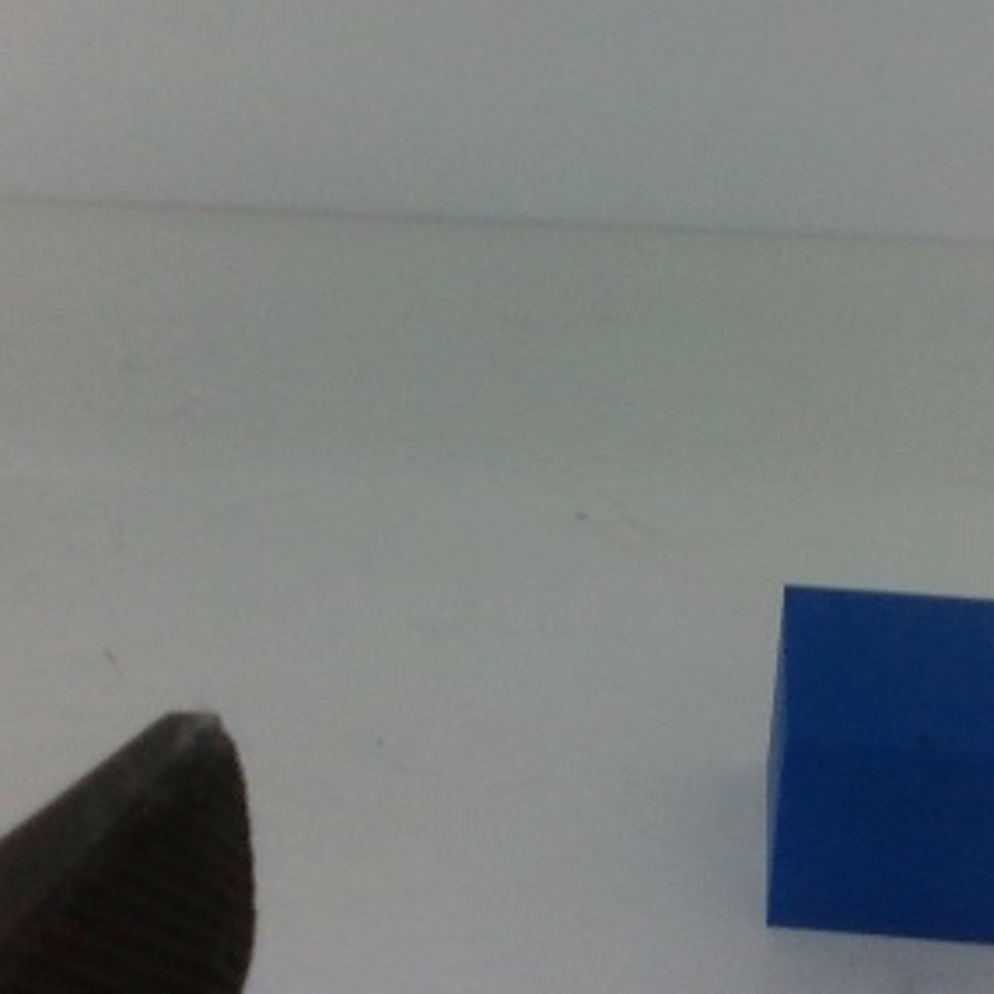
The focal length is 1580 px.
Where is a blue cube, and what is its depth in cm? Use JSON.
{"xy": [904, 761], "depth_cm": 28.8}
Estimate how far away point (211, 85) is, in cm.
62.9
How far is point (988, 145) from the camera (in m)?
0.633
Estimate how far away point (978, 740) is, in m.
0.290
